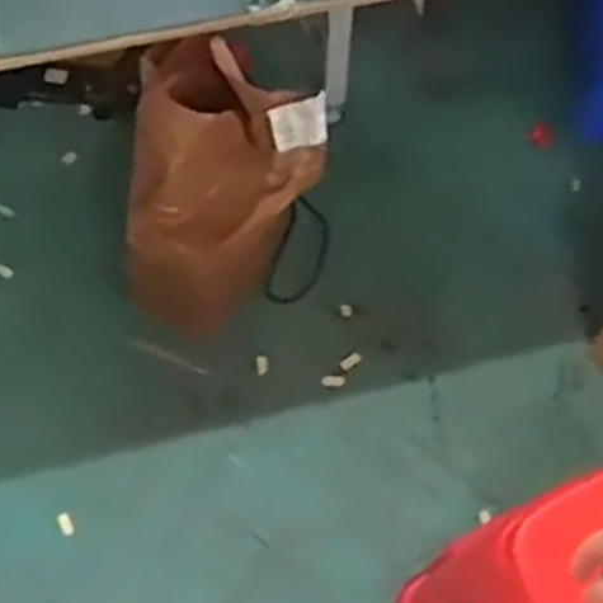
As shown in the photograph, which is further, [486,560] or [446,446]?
[446,446]

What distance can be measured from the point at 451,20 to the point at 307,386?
0.716 metres

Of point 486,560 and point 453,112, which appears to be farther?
point 453,112

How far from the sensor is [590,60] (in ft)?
5.851

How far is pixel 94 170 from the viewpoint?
1895 millimetres

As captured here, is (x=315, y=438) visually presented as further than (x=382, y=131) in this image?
No

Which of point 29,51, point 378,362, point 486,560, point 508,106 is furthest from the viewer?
point 508,106

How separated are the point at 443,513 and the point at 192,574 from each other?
39.9cm

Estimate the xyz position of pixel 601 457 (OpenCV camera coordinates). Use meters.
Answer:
(0.464, 0.242, 1.563)

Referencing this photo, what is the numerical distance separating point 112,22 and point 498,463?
92.8 centimetres

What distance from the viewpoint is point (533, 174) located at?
6.387ft

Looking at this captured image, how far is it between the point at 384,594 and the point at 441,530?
0.432 ft

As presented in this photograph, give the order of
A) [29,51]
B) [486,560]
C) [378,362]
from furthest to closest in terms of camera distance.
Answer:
[378,362], [486,560], [29,51]

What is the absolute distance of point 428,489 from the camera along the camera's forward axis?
159.2 cm

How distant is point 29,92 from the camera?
185.3cm

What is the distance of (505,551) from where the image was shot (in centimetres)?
115.6

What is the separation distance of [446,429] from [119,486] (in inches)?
20.75

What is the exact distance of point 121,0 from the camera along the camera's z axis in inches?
41.47

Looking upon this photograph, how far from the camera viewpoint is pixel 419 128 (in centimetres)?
195.6

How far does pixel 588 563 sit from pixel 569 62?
121.8 cm

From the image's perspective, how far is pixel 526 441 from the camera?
1.581m

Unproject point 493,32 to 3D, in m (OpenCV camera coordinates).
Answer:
(0.346, -0.487, 1.801)

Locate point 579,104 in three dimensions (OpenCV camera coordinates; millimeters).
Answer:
(512, -363, 1844)
